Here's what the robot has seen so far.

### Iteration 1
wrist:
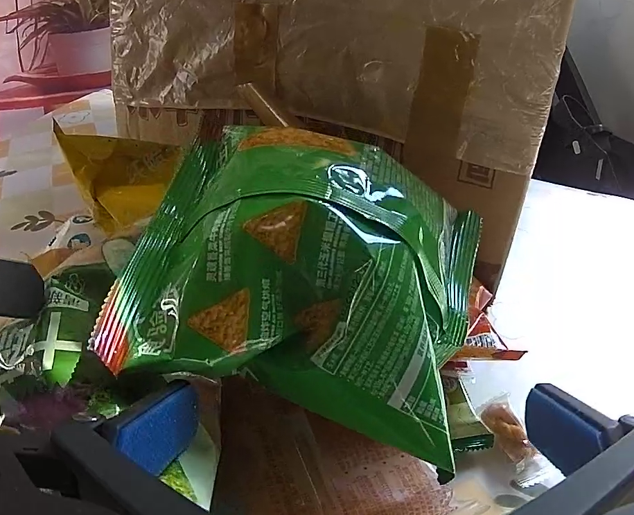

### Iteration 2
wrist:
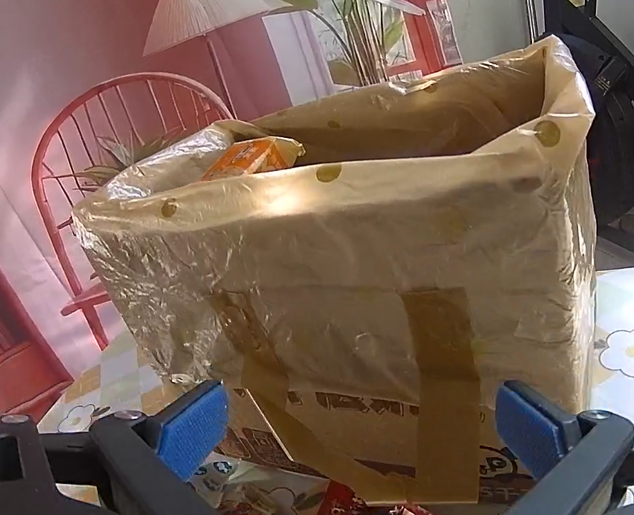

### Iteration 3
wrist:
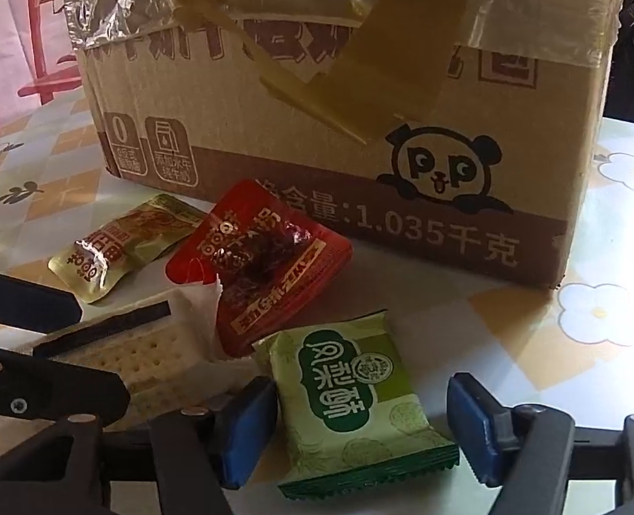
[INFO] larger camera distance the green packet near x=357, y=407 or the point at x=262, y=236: point at x=262, y=236
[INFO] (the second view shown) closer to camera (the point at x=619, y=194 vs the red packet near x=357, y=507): red packet near x=357, y=507
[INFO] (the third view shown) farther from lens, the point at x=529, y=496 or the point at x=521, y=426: point at x=521, y=426
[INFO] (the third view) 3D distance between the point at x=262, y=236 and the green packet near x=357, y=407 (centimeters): 11
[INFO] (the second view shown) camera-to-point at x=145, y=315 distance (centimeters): 32
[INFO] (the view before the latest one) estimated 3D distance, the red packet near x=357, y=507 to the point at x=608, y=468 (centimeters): 27
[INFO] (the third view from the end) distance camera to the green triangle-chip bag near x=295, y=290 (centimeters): 13
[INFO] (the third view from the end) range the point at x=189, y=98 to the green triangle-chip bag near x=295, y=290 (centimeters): 23
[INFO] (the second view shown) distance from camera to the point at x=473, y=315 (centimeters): 20
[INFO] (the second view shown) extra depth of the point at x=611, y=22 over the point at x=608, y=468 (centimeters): 107
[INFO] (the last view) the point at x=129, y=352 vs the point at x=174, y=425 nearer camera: point at x=174, y=425
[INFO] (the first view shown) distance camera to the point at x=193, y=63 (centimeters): 31
